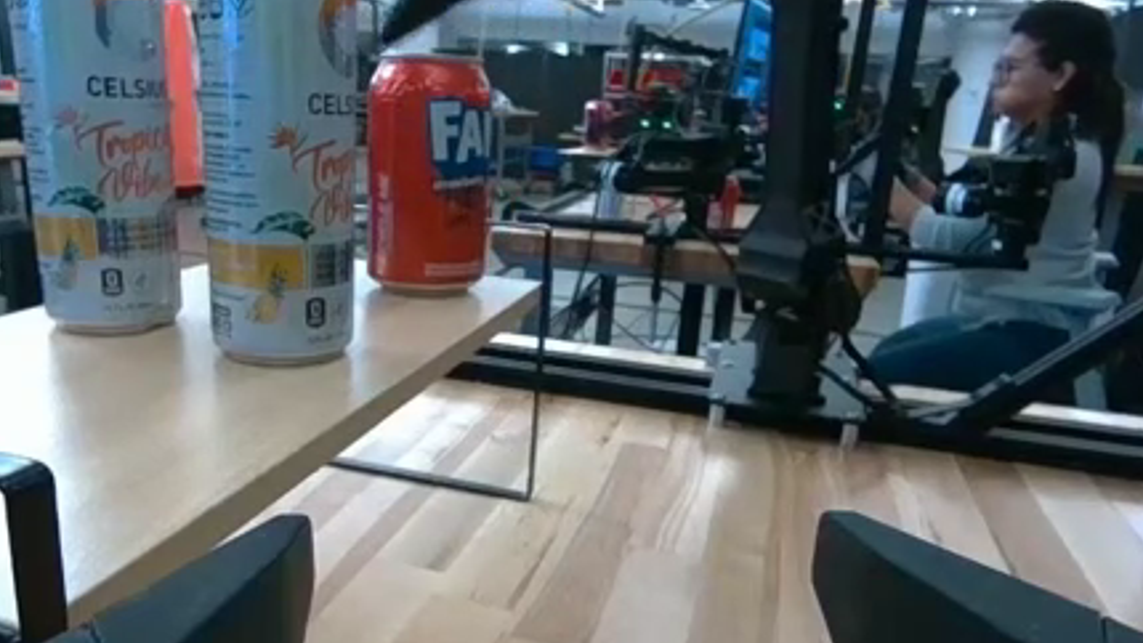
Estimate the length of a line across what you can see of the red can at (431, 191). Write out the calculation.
Physical size: about 12.2 cm
Edge pixels: (431, 54), (431, 293)
Size in the image = 293 - 54 = 239 px
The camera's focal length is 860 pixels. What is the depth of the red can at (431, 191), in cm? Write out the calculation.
Distance from the camera = focal length * physical size / size in the image = 860 * 12.2 / 239 = 43.9 cm
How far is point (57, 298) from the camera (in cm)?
36.0
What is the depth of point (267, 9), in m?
0.29
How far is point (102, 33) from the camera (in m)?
0.32
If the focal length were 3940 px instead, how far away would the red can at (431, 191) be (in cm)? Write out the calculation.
Distance from the camera = focal length * physical size / size in the image = 3940 * 12.2 / 239 = 201.1 cm
